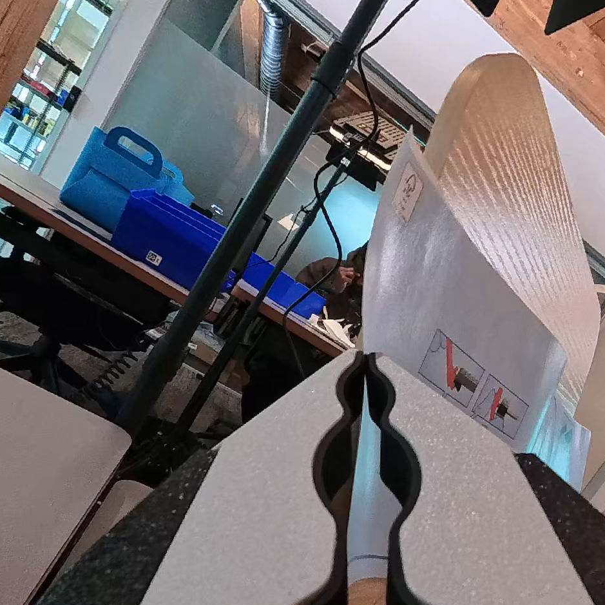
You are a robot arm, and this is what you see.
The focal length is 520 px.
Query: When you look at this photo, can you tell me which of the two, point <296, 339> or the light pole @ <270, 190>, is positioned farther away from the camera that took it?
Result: Point <296, 339>
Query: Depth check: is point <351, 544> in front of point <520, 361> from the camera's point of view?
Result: Yep
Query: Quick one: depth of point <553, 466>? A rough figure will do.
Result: Around 27 cm
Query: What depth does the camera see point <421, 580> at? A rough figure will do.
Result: Around 6 cm
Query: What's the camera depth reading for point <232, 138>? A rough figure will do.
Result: Around 387 cm
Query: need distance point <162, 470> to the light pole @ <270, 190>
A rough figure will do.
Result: Around 138 cm
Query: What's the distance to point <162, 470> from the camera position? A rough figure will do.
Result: Around 166 cm
